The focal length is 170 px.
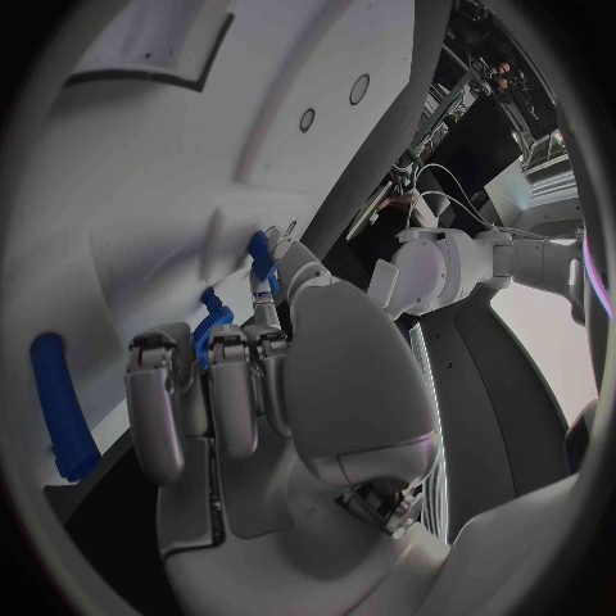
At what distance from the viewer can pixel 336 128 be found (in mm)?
105

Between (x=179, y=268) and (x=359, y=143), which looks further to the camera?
(x=359, y=143)

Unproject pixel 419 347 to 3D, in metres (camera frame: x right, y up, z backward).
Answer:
(1.979, -0.536, -2.542)

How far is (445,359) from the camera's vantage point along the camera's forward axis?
6.066 feet

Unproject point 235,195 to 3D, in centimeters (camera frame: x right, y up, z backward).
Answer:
(-4.0, 5.3, -8.9)

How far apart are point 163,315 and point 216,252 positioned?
0.175ft

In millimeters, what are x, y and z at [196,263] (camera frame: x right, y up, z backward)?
(-71, 24, -102)

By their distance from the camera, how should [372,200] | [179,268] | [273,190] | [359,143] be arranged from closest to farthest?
[179,268] → [273,190] → [359,143] → [372,200]

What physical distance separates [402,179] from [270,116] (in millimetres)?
1401

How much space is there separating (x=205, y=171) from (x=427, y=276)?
24.5cm

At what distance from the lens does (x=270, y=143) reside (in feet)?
0.239

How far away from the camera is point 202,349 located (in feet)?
0.581

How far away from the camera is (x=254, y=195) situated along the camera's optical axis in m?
0.102

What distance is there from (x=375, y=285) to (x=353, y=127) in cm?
14.6

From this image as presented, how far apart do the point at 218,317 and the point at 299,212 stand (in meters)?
0.123

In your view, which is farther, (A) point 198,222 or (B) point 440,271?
(B) point 440,271

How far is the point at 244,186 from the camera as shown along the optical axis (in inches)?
3.54

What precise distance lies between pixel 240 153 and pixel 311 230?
0.226 m

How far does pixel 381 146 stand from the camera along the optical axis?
242 mm

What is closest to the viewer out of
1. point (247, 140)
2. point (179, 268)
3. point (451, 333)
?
point (247, 140)

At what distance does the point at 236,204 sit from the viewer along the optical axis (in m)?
0.094

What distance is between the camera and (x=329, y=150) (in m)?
0.123
